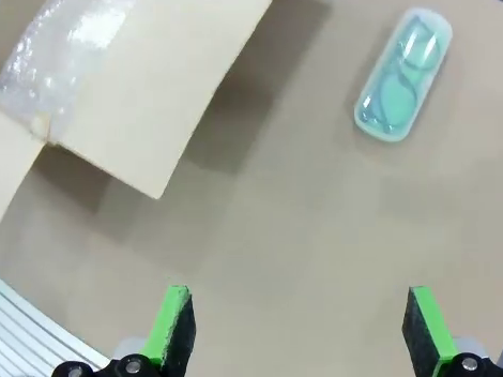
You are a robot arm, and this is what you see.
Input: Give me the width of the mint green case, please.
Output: Approximately 61 mm.
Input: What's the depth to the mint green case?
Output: Approximately 380 mm.
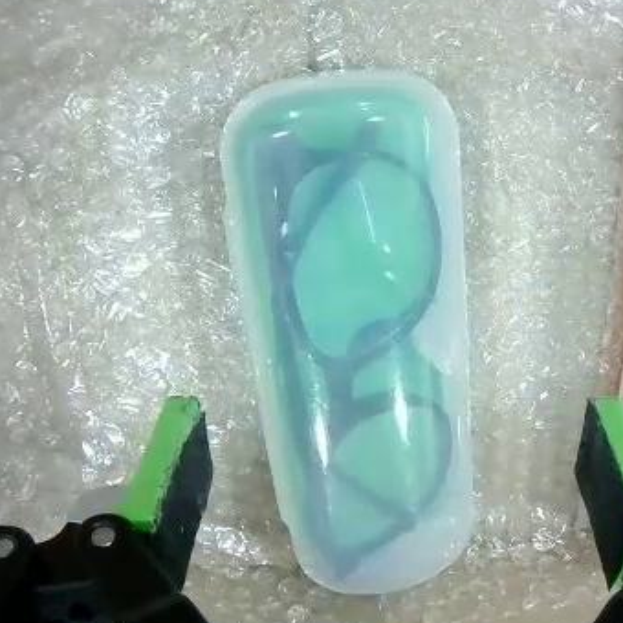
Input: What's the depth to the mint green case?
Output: Approximately 168 mm.
